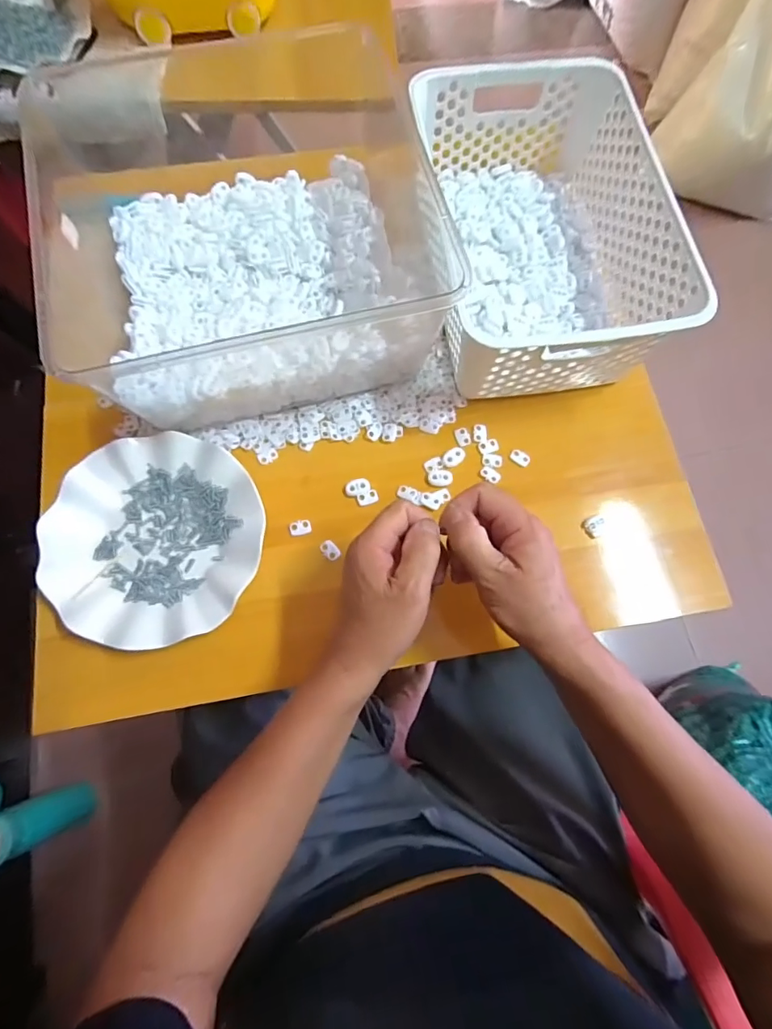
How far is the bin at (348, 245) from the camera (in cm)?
43.5
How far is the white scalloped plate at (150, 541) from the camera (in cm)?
41.7
